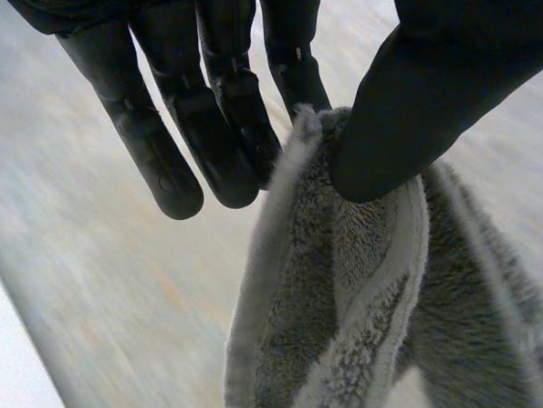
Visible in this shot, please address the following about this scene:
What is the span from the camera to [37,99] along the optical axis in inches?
29.04

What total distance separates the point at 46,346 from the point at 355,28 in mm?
780

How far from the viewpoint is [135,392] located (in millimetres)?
526

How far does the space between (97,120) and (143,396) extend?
0.51 metres

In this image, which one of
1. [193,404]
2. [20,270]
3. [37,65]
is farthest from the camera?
[37,65]

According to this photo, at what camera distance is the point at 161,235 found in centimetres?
61.0

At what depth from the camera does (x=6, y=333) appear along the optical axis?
515 mm

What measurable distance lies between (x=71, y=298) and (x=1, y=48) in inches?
24.18

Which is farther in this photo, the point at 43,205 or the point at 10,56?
the point at 10,56

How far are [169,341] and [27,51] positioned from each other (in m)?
0.71

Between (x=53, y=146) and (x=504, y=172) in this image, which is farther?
(x=53, y=146)

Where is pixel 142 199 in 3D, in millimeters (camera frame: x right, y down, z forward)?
(-228, -8, 638)

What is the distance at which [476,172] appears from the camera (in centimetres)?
56.7

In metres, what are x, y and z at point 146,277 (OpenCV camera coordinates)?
(-0.204, 0.120, 0.586)

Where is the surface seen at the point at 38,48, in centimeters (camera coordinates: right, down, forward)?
(-51.3, -34.2, 79.1)

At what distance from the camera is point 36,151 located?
0.69 m

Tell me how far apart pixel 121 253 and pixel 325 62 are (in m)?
0.51

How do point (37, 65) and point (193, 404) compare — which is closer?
point (193, 404)

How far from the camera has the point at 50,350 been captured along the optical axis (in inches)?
21.72

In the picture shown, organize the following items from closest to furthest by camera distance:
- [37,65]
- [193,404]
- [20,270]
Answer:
[193,404]
[20,270]
[37,65]

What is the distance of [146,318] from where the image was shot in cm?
56.3

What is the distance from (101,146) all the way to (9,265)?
0.842 feet

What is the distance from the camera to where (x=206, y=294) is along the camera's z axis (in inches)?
22.31
